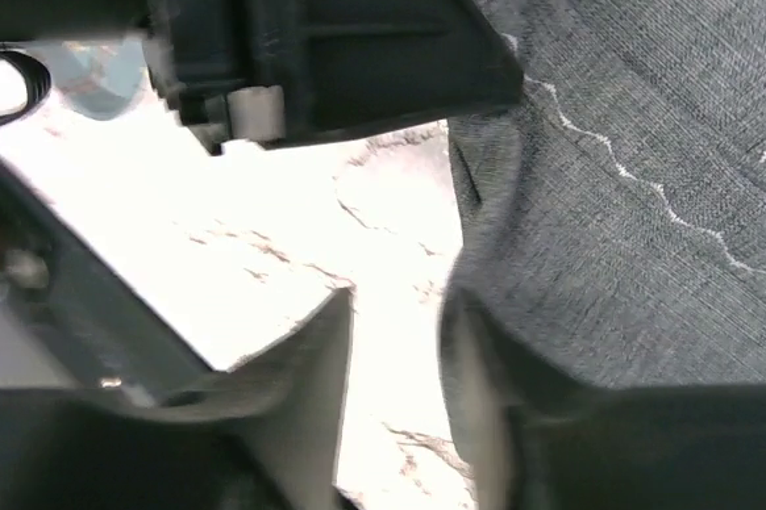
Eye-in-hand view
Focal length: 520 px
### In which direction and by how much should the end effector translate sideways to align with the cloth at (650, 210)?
right 79 millimeters

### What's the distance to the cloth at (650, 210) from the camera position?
167 millimeters

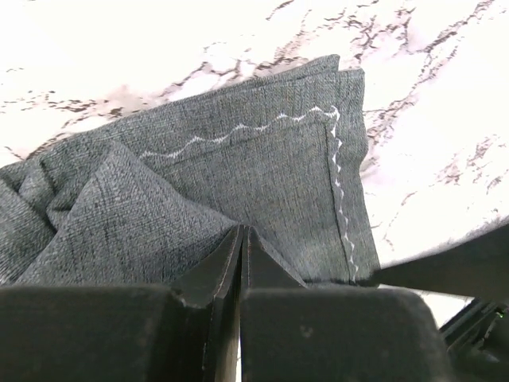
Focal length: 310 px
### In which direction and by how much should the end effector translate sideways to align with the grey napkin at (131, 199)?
left 44 millimeters

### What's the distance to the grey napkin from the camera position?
126 millimeters

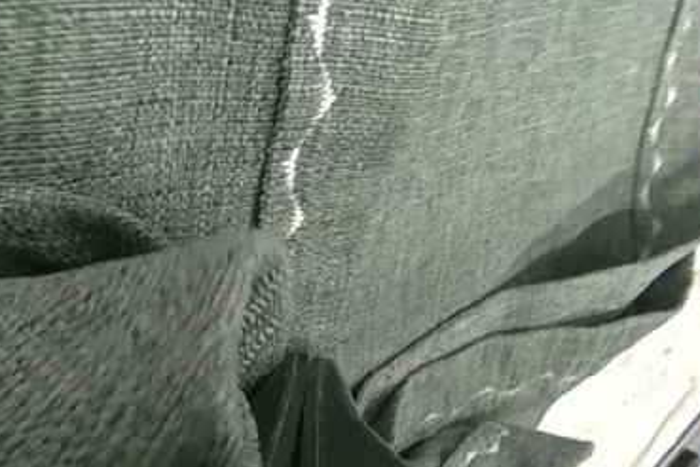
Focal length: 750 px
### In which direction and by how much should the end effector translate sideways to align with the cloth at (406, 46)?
right 19 millimeters

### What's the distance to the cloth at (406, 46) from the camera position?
140 millimeters

